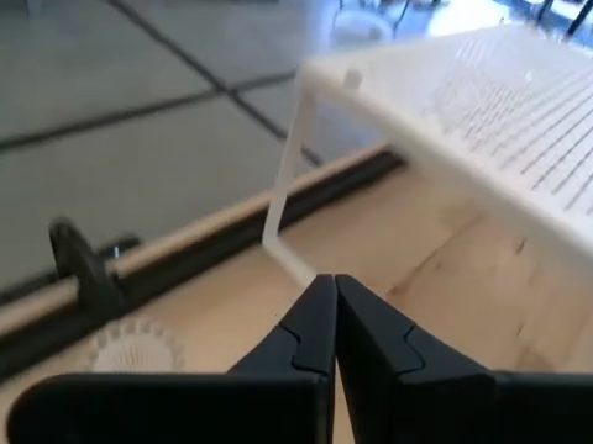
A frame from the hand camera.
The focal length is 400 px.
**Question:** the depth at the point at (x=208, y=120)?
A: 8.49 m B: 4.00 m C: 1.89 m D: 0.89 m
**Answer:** C

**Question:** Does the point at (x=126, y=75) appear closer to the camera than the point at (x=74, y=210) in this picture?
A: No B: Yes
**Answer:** A

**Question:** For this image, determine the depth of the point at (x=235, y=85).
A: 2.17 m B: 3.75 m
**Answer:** A

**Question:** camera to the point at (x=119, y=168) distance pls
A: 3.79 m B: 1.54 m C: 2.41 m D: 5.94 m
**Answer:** B

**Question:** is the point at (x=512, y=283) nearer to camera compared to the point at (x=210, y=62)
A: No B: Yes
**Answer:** B

